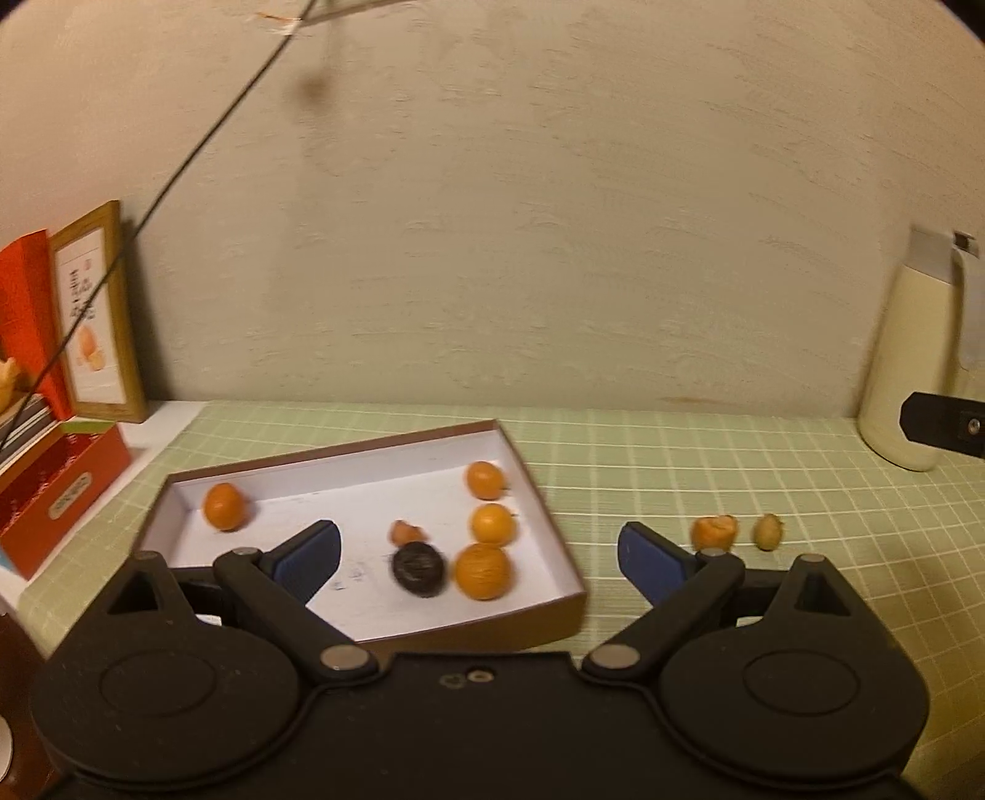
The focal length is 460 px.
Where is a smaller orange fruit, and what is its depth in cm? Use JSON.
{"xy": [490, 523], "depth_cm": 32.7}
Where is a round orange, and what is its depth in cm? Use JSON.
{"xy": [484, 570], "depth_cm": 28.3}
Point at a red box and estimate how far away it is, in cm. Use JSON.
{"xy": [93, 445], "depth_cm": 40.5}
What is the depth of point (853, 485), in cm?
35.3
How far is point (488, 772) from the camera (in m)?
0.041
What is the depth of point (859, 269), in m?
0.391
